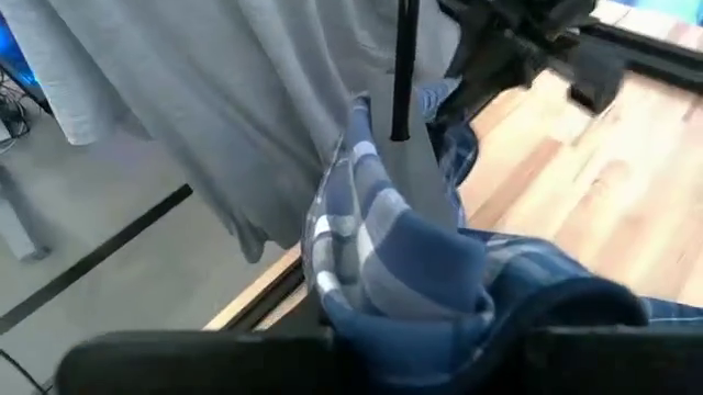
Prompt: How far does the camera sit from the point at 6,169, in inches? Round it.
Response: 67in

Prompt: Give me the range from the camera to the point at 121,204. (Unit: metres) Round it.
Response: 1.52m

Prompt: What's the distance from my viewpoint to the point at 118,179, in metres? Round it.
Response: 1.61m

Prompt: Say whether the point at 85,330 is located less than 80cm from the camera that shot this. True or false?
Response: false

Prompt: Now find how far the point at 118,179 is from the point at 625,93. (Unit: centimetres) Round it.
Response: 184cm

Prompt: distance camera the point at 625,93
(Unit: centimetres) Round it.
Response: 57cm

